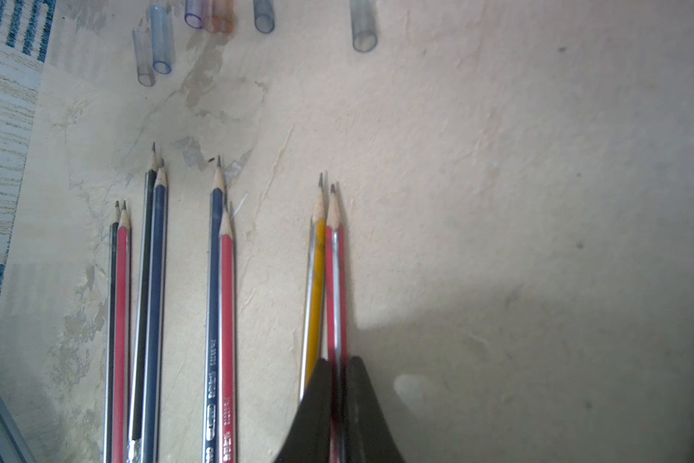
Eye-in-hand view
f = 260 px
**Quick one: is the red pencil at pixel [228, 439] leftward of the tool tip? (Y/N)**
Y

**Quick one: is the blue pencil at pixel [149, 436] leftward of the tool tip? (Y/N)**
Y

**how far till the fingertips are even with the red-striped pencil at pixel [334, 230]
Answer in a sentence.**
The fingertips would come level with the red-striped pencil at pixel [334, 230] after a forward move of 0.030 m.

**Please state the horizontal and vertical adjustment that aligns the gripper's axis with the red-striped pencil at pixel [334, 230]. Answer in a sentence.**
To line the gripper up with the red-striped pencil at pixel [334, 230] in its own frame, it should move 0.003 m left and 0.041 m up.

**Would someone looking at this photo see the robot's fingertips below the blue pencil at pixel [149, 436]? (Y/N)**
N.

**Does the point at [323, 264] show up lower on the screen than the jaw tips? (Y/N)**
N.

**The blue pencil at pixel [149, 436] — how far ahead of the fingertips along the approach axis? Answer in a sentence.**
Along the tool axis, the blue pencil at pixel [149, 436] sits beyond the tool tip by 0.019 m.

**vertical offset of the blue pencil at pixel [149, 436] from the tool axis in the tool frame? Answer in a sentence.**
The gripper's vertical error to the blue pencil at pixel [149, 436], expressed in its own frame, is 0.074 m down.

